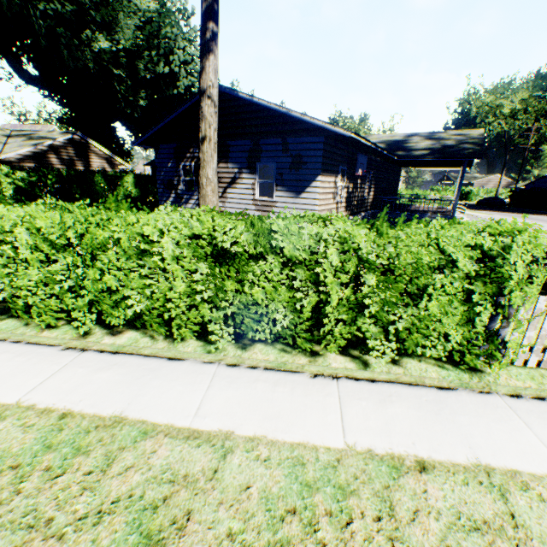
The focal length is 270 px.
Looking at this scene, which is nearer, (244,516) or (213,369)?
(244,516)

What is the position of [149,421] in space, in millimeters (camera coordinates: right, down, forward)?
(-1447, 1725, 3182)

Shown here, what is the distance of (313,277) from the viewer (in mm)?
4195

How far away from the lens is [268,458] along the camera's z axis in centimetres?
281

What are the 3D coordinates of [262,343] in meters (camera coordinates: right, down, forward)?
(-0.19, 1.27, 4.98)

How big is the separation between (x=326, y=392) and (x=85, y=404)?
3057mm

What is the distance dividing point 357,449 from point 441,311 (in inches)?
93.3

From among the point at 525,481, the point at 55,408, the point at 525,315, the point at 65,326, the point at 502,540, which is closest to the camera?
the point at 502,540

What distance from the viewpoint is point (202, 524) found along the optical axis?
2252mm

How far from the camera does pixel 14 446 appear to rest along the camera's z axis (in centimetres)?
283

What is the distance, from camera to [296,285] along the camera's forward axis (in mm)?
4176

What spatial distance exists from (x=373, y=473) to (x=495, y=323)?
3.24 metres

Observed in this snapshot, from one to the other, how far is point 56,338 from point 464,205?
37.1 m

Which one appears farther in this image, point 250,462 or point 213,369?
point 213,369

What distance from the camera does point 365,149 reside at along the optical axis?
1412cm

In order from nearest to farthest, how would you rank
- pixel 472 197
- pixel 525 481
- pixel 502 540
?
1. pixel 502 540
2. pixel 525 481
3. pixel 472 197

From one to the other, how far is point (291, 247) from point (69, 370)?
368cm

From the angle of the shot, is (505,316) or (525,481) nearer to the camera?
(525,481)

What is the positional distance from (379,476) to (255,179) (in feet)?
38.7

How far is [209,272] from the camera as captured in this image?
4.39 meters

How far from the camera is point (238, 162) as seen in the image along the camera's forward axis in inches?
500

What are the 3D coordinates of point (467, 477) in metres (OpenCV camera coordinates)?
(1.92, 2.01, 2.70)

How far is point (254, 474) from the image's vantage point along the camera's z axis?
2.65 m
